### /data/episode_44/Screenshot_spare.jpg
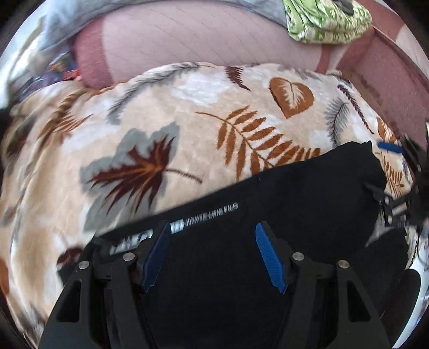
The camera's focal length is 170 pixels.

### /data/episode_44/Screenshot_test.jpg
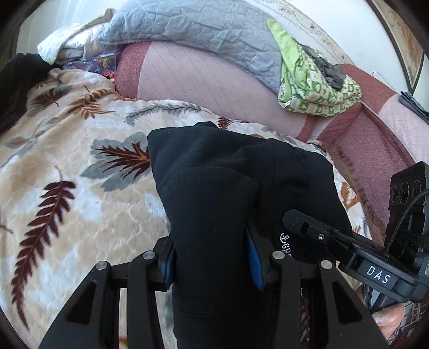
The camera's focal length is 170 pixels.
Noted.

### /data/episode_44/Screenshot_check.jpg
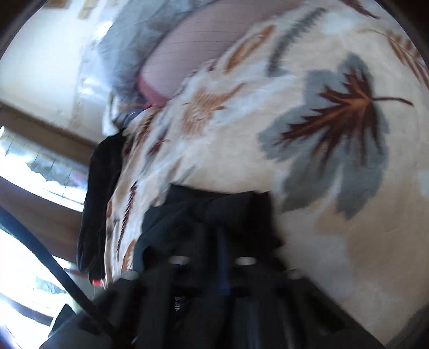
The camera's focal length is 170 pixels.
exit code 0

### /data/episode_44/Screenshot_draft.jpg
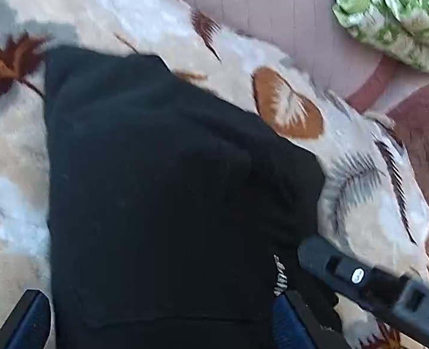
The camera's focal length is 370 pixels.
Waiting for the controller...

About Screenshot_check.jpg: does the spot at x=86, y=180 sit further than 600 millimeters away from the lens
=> yes
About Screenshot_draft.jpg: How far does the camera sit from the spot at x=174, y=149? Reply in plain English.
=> The depth of the spot at x=174, y=149 is 142 millimeters.
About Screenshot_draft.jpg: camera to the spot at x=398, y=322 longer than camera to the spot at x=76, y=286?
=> yes
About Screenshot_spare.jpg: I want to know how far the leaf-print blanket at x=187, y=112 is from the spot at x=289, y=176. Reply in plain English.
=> The direct distance between the leaf-print blanket at x=187, y=112 and the spot at x=289, y=176 works out to 161 millimeters.
